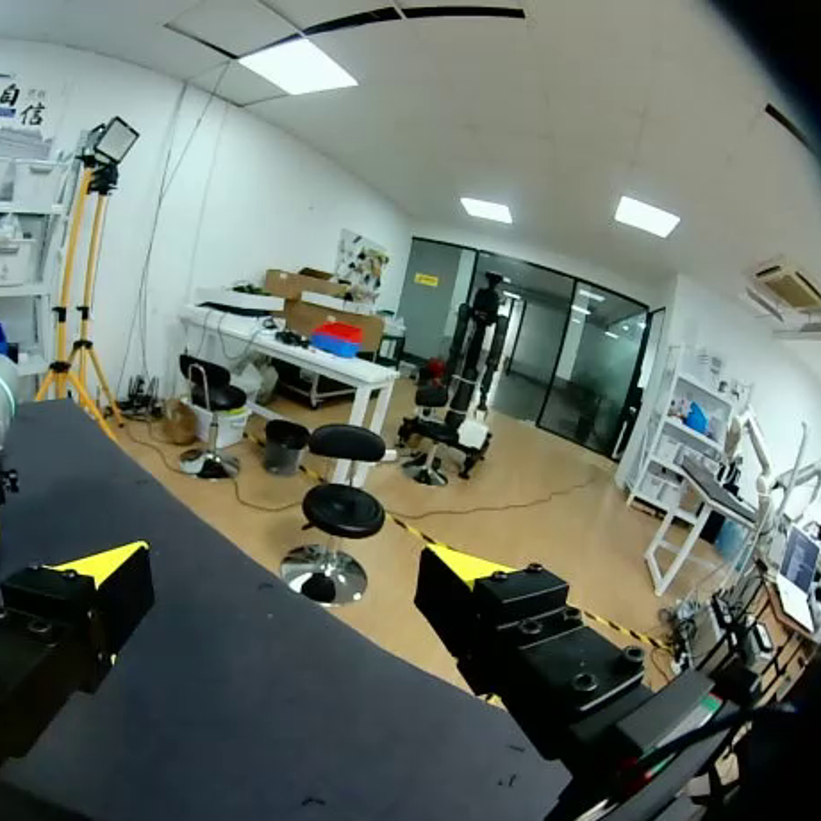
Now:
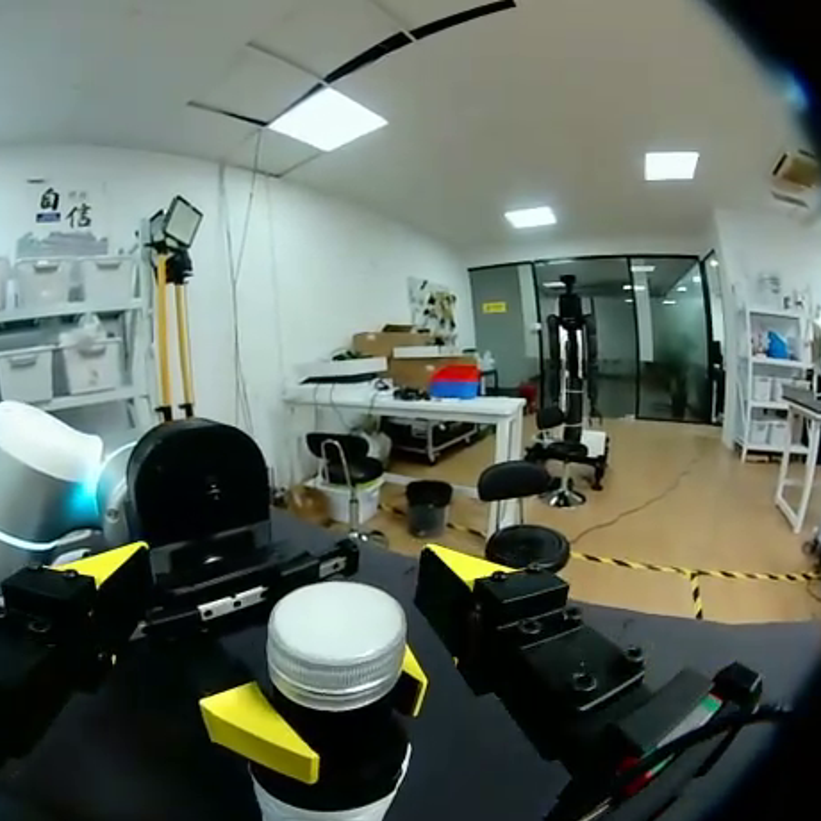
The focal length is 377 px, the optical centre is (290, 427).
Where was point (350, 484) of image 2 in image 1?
[210, 409]
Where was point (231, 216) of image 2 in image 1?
[177, 135]
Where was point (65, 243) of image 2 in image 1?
[12, 139]
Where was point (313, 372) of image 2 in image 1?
[211, 297]
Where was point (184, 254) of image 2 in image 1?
[113, 168]
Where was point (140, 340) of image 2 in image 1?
[54, 242]
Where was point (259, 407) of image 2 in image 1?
[157, 320]
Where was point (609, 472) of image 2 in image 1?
[483, 465]
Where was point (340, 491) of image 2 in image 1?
[205, 413]
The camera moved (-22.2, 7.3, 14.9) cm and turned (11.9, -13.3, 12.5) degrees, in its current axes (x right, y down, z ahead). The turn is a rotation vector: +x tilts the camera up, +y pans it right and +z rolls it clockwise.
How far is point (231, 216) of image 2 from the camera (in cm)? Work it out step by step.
Match in image 1: (177, 135)
Lens distortion: too large to triangulate
Depth by eye ≈ 230.8 cm
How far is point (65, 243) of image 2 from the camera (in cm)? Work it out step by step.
Match in image 1: (12, 139)
Lens distortion: too large to triangulate
Depth by eye ≈ 165.6 cm
